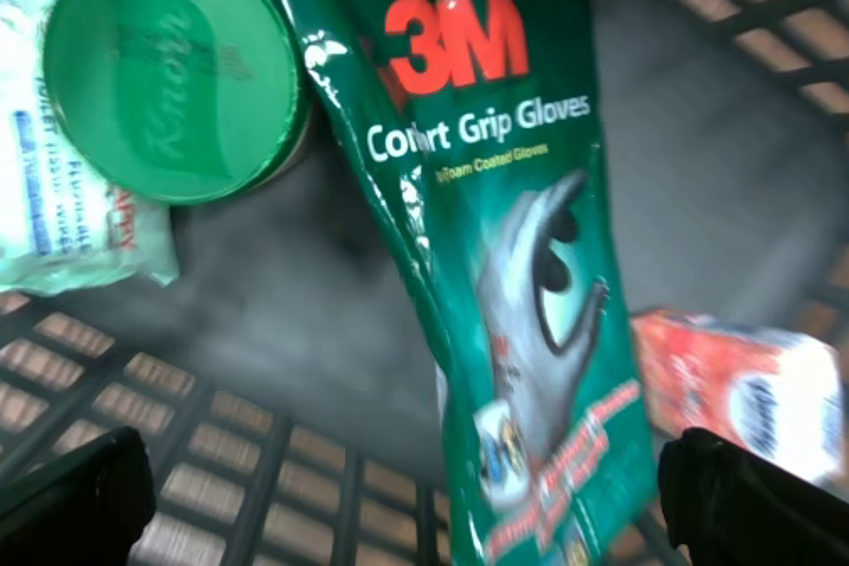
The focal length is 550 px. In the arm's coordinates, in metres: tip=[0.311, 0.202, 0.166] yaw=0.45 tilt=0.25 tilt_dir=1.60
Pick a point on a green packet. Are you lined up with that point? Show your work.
Green packet: pixel (443, 42)
Spot straight below the gripper: (378, 263)
Error right in the image ≈ 0.020 m
Error up in the image ≈ 0.083 m
Image right, in the arm's axes = (cos(yaw), sin(yaw)) = (cos(0.45), sin(0.45)) = (0.900, 0.435)
Image up, in the arm's axes = (-sin(yaw), cos(yaw)) = (-0.435, 0.900)
Move = error right × image right + error up × image up = 0.020 × (0.900, 0.435) + 0.083 × (-0.435, 0.900) = (-0.018, 0.083) m
Target = tip + move = (0.311, 0.202) + (-0.018, 0.083) = (0.293, 0.285) m
Distance to move = √((-0.018)² + 0.083²) = 0.085 m
Lined up (within 0.02 m)? 0.085 ≥ 0.02, so no
